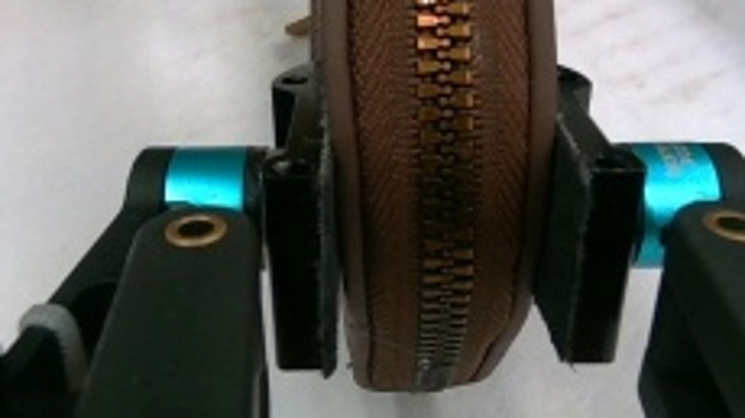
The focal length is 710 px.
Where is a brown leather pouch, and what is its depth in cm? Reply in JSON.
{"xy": [432, 40], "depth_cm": 8.6}
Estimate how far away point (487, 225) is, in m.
0.091
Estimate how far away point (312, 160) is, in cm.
8.6
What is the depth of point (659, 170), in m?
0.089
